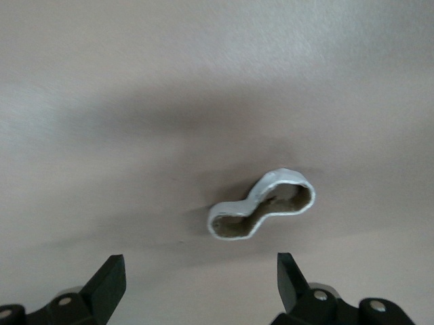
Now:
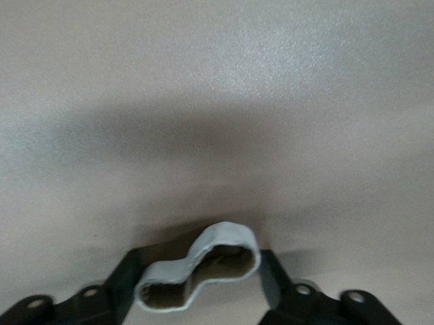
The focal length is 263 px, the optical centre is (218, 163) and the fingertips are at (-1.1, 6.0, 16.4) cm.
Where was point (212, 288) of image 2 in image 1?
[272, 221]
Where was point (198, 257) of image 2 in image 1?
[263, 194]
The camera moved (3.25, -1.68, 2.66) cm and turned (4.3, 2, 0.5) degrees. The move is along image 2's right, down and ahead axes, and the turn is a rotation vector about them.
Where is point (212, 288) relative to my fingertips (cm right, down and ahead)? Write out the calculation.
In image 1: (272, 221)
Lens distortion: small
With the camera's turn undone = (272, 221) rotated by (-4.3, -2, -0.5) degrees = (264, 241)
Shift in x = 264 - 212 = 52 px
Pixels from centre = 264 - 218 = 46 px
Depth = (focal length × move right - pixels from centre × move ahead) / shift = (263 × 3.25 - 46 × 2.66) / 52 = (854.75 - 122.36) / 52 = 732.39 / 52 = 14.1 cm
Right of the camera = (x - centre x) × depth / focal length = (212 - 218) × 14.1 / 263 = -0.3 cm
Down from the camera = (y - centre y) × depth / focal length = (288 - 163) × 14.1 / 263 = 6.7 cm
Offset = (right, down, depth) - fingertips = (-0.3, 6.7, 14.1) - (-1.1, 6.0, 16.4) = (0.8, 0.7, -2.3) cm
Between the fingers? yes
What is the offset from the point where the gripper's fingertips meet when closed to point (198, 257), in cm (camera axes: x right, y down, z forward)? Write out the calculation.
In image 1: (263, 194)
Lens distortion: small
With the camera's turn undone = (263, 194) rotated by (-4.3, -2, -0.5) degrees = (254, 214)
Shift in x = 254 - 198 = 56 px
Pixels from centre = 254 - 218 = 36 px
Depth = (focal length × move right - pixels from centre × move ahead) / shift = (263 × 3.25 - 36 × 2.66) / 56 = (854.75 - 95.76) / 56 = 758.99 / 56 = 13.6 cm
Right of the camera = (x - centre x) × depth / focal length = (198 - 218) × 13.6 / 263 = -1.0 cm
Down from the camera = (y - centre y) × depth / focal length = (257 - 163) × 13.6 / 263 = 4.9 cm
Offset = (right, down, depth) - fingertips = (-1.0, 4.9, 13.6) - (-1.1, 6.0, 16.4) = (0.1, -1.1, -2.8) cm
Between the fingers? maybe
